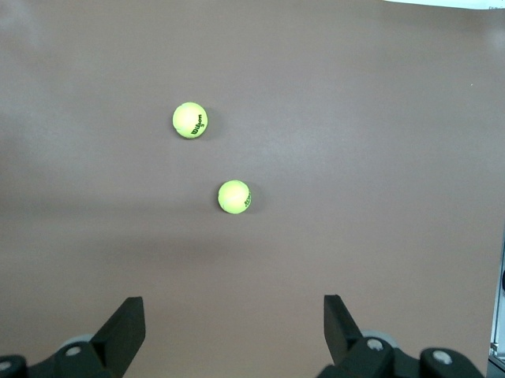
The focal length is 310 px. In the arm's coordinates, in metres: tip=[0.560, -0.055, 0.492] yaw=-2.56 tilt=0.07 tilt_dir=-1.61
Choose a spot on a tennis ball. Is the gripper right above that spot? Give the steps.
Tennis ball: pixel (233, 197)
Going straight down, the gripper lands at: (238, 206)
Offset right in the picture ~ -0.009 m
Offset up in the picture ~ 0.019 m
Picture right, in the arm's axes = (cos(yaw), sin(yaw)) = (cos(-2.56), sin(-2.56)) = (-0.836, -0.549)
Picture up, in the arm's axes = (-sin(yaw), cos(yaw)) = (0.549, -0.836)
Move = offset right * picture right + offset up * picture up = -0.009 * (-0.836, -0.549) + 0.019 * (0.549, -0.836) = (0.018, -0.011) m
Target = tip + move = (0.560, -0.055) + (0.018, -0.011) = (0.578, -0.066) m
Distance to move = sqrt(0.018**2 + (-0.011)**2) = 0.021 m
Lined up (within 0.02 m)? 0.021 >= 0.02, so no
